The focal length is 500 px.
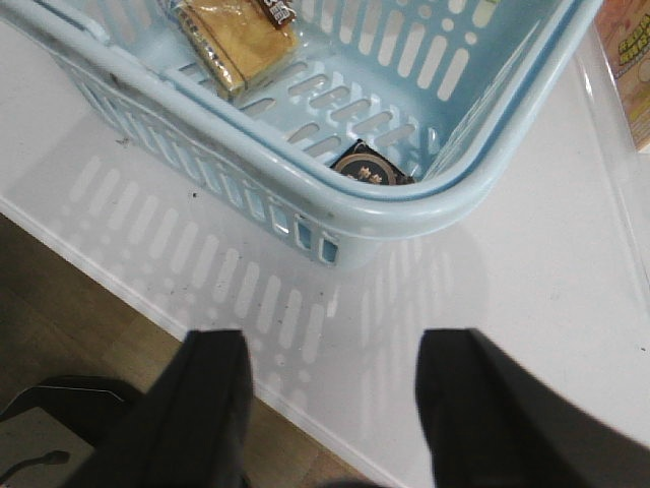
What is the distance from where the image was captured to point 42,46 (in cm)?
23.6

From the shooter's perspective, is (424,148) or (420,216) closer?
(420,216)

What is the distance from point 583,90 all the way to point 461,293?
0.23 m

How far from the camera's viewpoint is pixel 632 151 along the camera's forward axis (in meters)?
0.44

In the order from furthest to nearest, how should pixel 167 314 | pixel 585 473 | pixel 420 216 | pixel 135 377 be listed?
pixel 135 377 > pixel 167 314 > pixel 420 216 > pixel 585 473

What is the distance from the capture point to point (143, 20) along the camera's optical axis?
16.18 inches

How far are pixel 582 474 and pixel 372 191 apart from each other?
141mm

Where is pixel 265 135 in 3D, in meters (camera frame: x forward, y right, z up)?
(0.205, -0.023, 0.039)

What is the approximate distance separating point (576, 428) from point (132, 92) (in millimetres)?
205

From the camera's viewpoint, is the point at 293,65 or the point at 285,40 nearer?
the point at 285,40

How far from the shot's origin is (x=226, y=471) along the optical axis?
84 mm

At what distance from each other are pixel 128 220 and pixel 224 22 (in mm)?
168

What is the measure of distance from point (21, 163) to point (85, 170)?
1.93 inches

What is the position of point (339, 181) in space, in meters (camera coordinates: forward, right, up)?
(0.197, 0.007, 0.020)

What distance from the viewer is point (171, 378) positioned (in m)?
0.09

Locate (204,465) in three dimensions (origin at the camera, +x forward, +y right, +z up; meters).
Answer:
(0.073, -0.017, -0.034)

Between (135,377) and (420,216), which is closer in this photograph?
(420,216)

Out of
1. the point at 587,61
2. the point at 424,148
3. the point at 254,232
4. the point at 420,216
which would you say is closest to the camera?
the point at 420,216

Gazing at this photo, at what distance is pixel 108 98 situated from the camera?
334 millimetres

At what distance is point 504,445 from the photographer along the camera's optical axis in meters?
0.08

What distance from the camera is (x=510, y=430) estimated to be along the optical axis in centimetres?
8.2

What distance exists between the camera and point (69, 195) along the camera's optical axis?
387mm

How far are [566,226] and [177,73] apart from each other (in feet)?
1.08
